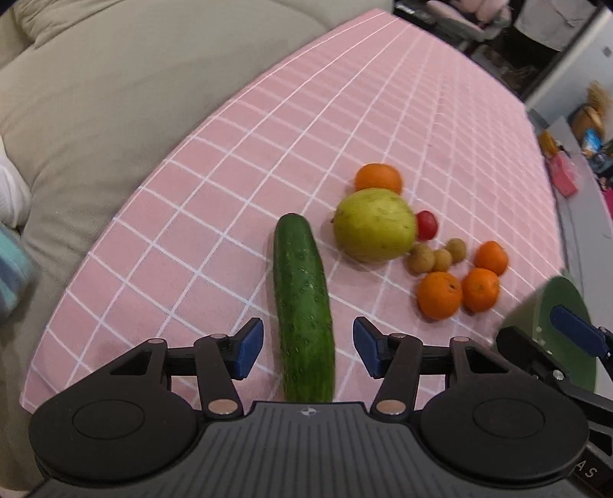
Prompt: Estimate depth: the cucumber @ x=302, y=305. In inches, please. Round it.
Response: 7 inches from the camera.

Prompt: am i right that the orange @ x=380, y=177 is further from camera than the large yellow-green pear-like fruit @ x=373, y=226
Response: yep

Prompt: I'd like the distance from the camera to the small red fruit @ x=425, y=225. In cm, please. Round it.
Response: 26 centimeters or so.

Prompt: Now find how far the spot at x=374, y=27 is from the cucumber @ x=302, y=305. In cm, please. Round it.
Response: I'd say 71 centimeters.

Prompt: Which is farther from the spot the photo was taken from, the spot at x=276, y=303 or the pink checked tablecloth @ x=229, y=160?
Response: The pink checked tablecloth @ x=229, y=160.

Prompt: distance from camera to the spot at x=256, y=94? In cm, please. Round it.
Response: 31 centimeters from the camera.

